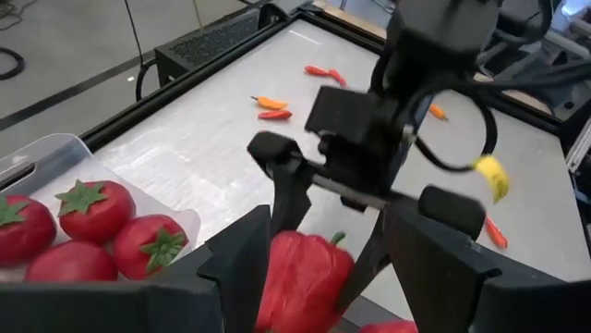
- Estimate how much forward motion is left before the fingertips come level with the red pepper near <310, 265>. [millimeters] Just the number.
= 66
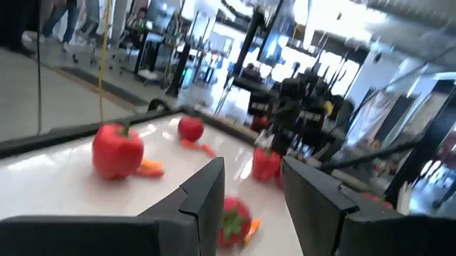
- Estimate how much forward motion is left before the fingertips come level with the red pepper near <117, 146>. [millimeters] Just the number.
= 210
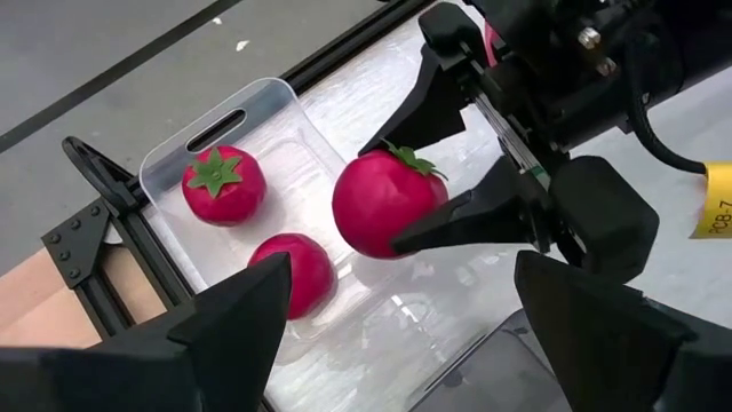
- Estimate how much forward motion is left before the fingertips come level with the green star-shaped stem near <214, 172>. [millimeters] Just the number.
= 190
